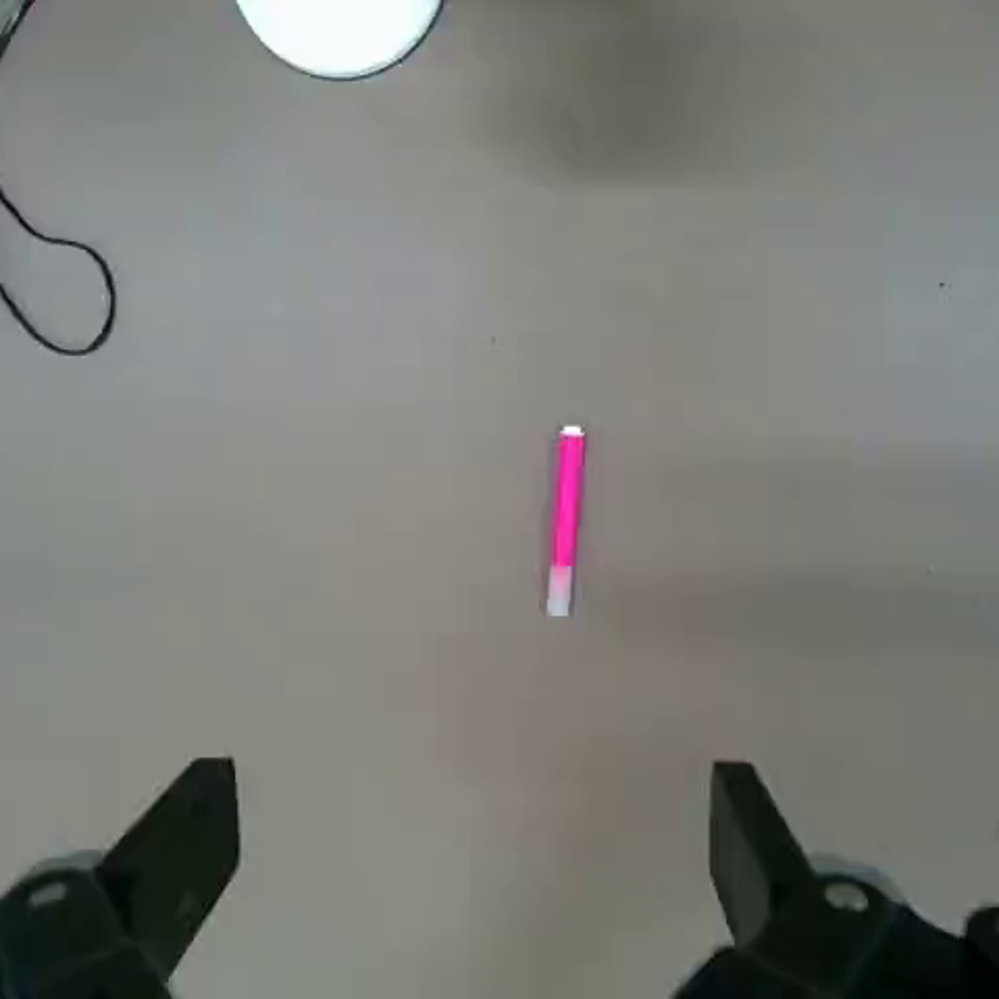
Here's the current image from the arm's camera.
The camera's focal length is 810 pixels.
Shift needed to aim at the pink pen at pixel (567, 504), excluding any forward motion (millimetres)? -> Approximately 33 mm right and 3 mm up.
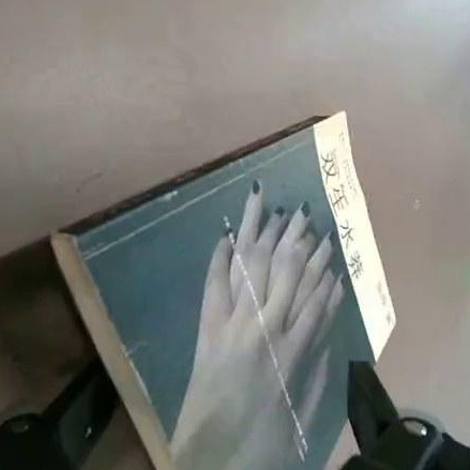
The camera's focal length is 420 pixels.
Shift needed to aim at the book at pixel (228, 288), excluding any forward motion (millimetres)? -> Approximately 3 mm left and 26 mm up.
